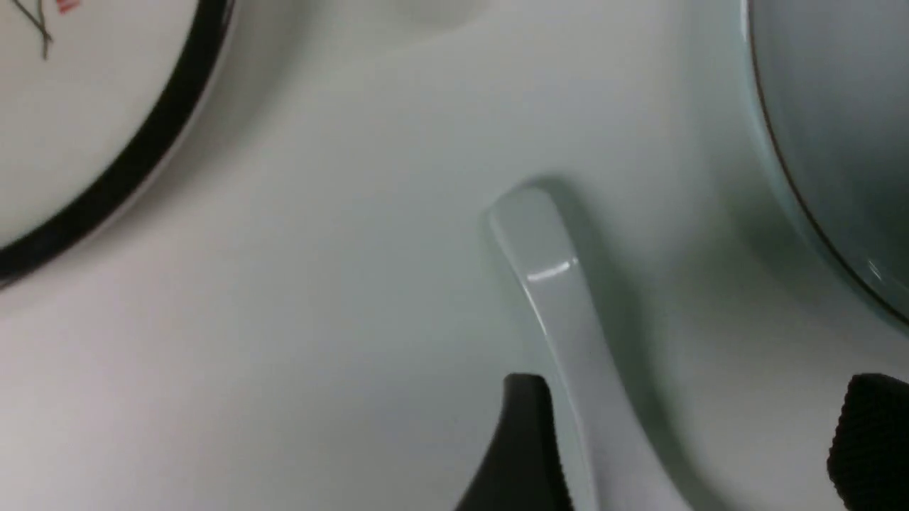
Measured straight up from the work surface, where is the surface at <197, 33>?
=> 24 millimetres
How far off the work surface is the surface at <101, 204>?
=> 24 millimetres
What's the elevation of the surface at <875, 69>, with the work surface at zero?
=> 16 millimetres
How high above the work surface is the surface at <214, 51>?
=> 23 millimetres
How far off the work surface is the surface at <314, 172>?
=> 0 millimetres
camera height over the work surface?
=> 162 millimetres
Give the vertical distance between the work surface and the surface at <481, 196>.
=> 0 millimetres
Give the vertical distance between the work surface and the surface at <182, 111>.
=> 24 millimetres
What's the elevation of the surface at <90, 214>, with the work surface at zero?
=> 24 millimetres
